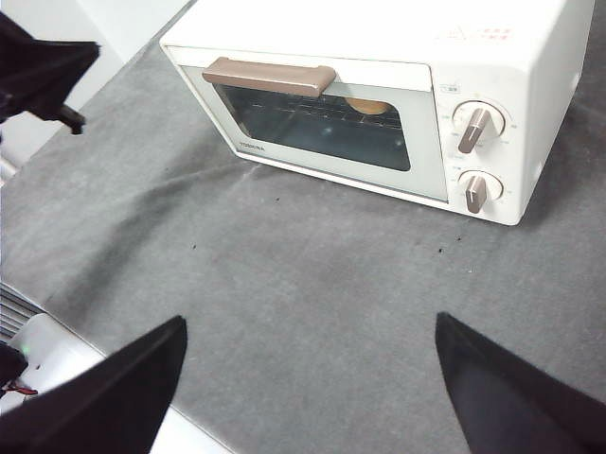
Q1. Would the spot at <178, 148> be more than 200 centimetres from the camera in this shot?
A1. Nope

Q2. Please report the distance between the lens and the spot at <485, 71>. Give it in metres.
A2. 0.276 metres

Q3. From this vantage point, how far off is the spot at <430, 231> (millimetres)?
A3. 448 millimetres

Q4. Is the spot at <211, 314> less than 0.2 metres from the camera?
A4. Nope

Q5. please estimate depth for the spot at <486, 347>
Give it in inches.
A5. 3.9 inches

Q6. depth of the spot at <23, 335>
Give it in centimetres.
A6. 54.8 centimetres

